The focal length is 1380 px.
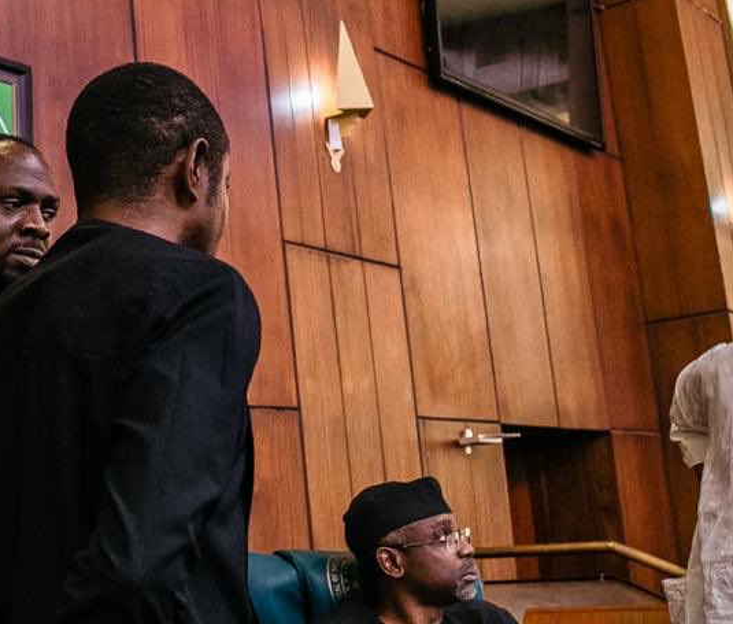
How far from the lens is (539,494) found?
19.0 feet

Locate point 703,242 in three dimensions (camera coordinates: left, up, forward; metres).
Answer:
(-1.48, 0.31, 6.13)

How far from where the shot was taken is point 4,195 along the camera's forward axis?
6.99 ft

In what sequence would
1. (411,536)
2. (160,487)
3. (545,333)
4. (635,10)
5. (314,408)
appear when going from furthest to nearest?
(635,10)
(545,333)
(314,408)
(411,536)
(160,487)

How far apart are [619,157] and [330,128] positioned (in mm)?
2424

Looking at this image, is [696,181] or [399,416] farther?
[696,181]

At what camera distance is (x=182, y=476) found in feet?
3.75

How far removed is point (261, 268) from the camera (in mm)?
3954

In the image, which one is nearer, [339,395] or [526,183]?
[339,395]

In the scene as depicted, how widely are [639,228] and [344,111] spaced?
92.7 inches

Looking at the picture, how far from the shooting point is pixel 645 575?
5.65 m

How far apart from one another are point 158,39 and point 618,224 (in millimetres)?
3071

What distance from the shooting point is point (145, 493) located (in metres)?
1.12

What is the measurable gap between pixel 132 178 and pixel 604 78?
18.0ft

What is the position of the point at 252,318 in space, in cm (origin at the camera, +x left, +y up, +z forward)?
(10, -1, 125)

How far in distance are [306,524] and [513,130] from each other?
2.34 meters

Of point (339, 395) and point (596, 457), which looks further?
point (596, 457)

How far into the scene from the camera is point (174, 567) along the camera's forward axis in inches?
44.2

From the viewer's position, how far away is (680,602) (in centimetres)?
274

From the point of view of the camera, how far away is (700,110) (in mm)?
6376

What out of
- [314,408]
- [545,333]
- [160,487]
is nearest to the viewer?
[160,487]

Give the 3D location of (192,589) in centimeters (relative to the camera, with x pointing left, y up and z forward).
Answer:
(15, -24, 123)

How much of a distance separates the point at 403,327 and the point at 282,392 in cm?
83
